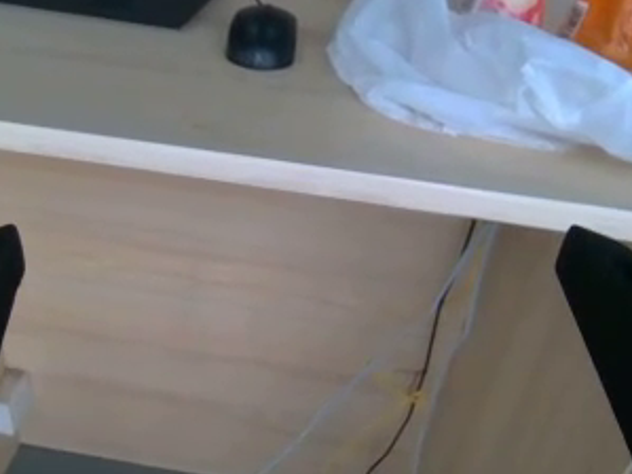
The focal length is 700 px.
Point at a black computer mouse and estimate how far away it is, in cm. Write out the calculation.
Position in the image: (261, 39)
Endpoints: (229, 37), (296, 37)
Span in the image = 296 − 229 = 67 px
Physical span ≈ 5.1 cm
Depth = focal length × physical span / span in the image = 700 × 5.1 / 67 = 53.3 cm
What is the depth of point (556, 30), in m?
0.544
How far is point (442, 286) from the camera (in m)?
1.013
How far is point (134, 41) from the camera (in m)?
0.535
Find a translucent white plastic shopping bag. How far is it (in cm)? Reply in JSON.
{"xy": [463, 73], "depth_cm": 42.7}
